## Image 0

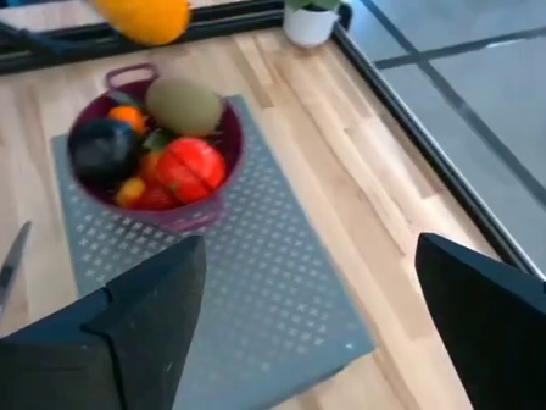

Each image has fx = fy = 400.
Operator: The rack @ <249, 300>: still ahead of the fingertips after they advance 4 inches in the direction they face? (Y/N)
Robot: Y.
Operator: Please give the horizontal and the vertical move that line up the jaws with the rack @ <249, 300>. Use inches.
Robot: Left by 1.6 inches, down by 6.2 inches.
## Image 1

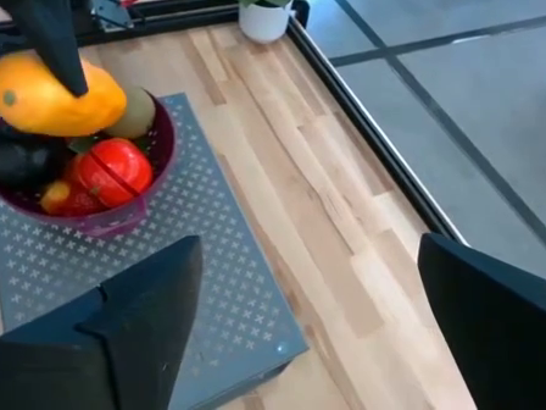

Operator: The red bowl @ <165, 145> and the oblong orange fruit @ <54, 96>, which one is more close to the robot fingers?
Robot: The oblong orange fruit.
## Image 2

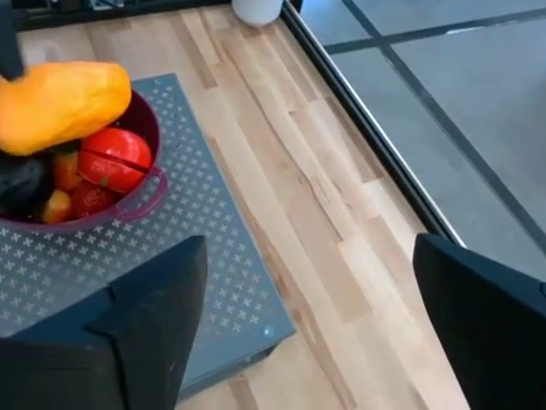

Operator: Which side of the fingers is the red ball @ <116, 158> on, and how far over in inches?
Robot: Left by 5.4 inches.
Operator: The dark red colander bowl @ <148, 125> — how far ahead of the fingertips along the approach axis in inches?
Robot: About 10.0 inches.
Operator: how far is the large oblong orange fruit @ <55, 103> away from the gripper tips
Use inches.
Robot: About 9.5 inches.
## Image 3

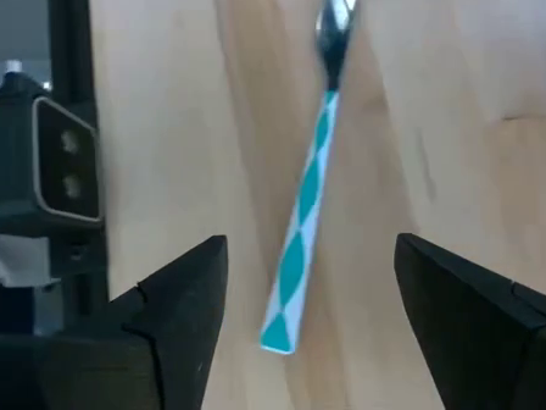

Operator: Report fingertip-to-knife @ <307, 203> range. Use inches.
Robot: About 2.6 inches.
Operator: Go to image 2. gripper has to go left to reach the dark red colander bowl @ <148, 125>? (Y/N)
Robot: Y.
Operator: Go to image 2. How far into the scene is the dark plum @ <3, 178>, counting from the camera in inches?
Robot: About 10.9 inches.
